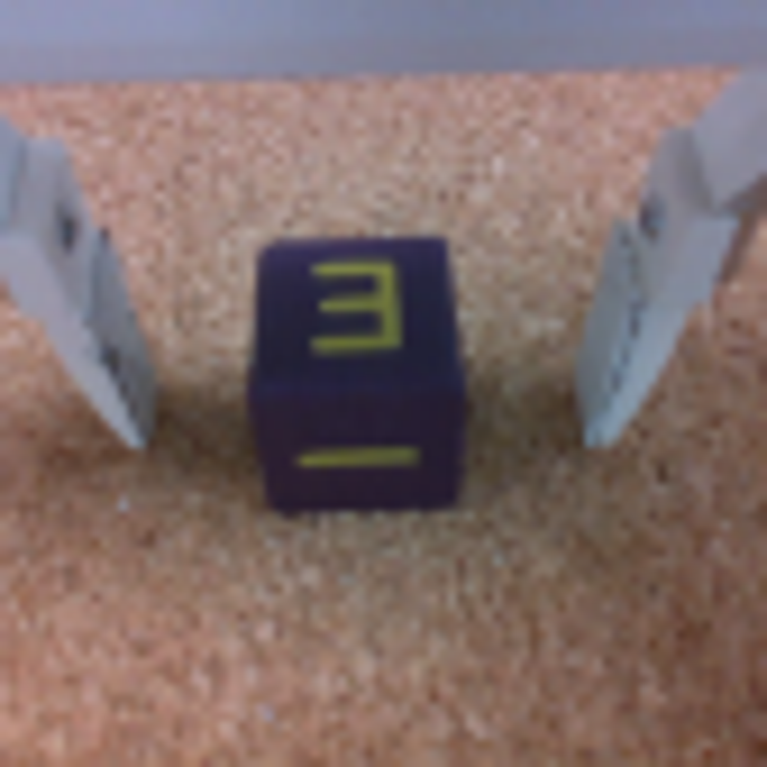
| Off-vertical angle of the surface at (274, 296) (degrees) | 89 |
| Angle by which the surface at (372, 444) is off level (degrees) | 88 |
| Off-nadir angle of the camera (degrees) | 40 |
